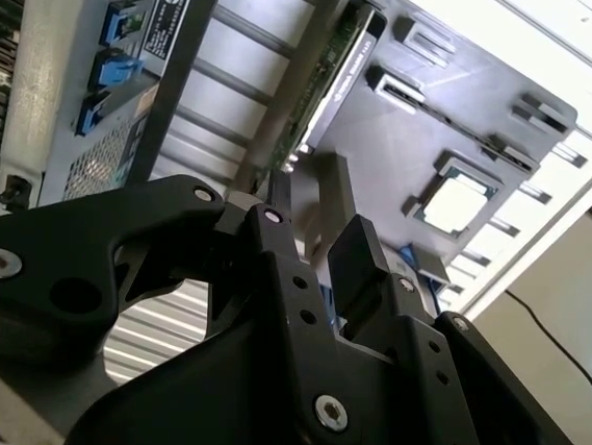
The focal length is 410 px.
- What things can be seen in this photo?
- A black gripper, an open metal chassis with slots, a green circuit board, blue plastic parts and a dark cable are in view.
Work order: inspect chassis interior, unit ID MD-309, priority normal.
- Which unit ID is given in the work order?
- MD-309
- Does the point at [180, 311] sit beyond the 90 cm mark from the camera? Return a boolean.
- false
- The point at [525, 326] further away than the holder at [384, 154]? Return a boolean.
- true
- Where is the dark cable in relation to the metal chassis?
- The dark cable lies on the light surface to the right of the metal chassis.
- Estimate depth: the point at [65, 316]. Answer in centimeters.
- 6.1 cm
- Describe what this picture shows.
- A black robotic gripper reaches into an open metal chassis that holds a green circuit board and has slotted metal panels.
